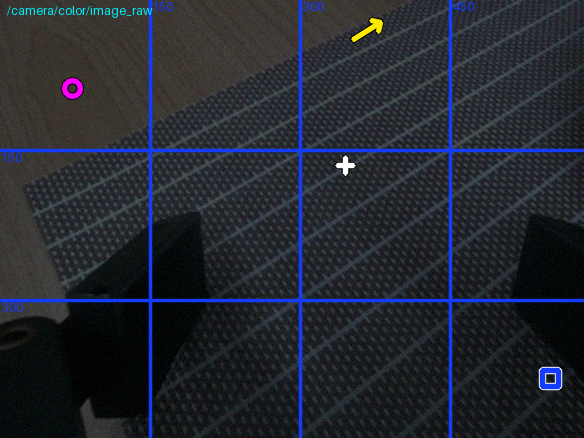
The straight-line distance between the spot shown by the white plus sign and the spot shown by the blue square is 3 inches.
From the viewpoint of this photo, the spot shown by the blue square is 3 inches away.
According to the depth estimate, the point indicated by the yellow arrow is 6 inches from the camera.
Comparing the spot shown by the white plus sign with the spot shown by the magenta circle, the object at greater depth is the spot shown by the magenta circle.
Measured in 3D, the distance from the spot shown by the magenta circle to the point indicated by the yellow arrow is 5 inches.
